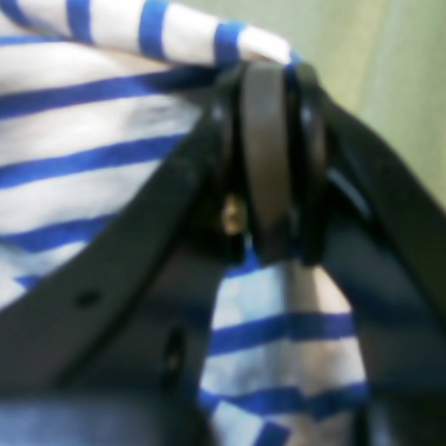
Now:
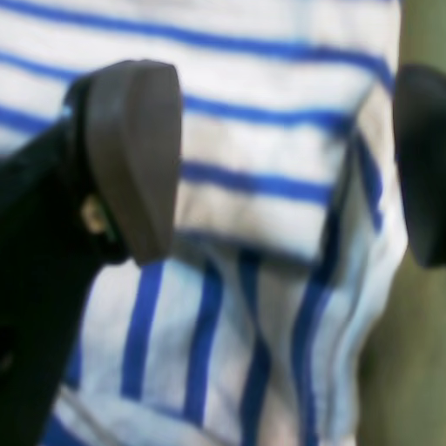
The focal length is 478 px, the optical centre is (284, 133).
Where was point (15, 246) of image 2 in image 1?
on the gripper
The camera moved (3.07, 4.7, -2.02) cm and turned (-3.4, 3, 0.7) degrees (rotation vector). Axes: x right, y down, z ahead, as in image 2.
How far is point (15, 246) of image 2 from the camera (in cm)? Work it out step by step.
Match in image 1: it moves with the camera, so can't triangulate
Estimated depth ≈ 6.7 cm
